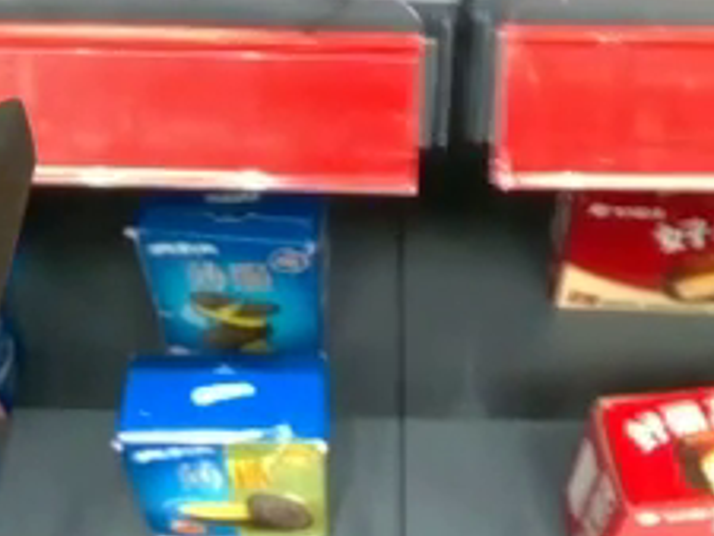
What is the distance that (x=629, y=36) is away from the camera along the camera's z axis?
22.9 cm

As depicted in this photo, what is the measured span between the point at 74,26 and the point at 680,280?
0.482m

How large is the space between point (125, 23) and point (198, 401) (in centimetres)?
27.0

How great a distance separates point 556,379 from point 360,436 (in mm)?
124

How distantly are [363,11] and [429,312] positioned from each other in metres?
0.436

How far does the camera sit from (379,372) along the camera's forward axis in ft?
2.089

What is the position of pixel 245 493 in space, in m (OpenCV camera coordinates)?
(-0.054, 0.109, 0.520)

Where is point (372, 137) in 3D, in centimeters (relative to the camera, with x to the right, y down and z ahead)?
(0.4, -3.1, 24.5)

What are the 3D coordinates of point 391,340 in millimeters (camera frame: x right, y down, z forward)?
(22, 44, 648)

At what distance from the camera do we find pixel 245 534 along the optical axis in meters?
0.561

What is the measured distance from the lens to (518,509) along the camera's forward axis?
59.1 centimetres

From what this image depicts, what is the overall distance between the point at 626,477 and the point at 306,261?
7.54 inches

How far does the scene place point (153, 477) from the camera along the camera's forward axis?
50.8cm

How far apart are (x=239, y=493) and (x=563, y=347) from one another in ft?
0.756

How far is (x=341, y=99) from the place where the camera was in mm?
240

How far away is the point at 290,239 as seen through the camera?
539 mm

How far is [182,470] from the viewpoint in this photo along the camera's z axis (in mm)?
501

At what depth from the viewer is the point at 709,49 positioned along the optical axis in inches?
9.01
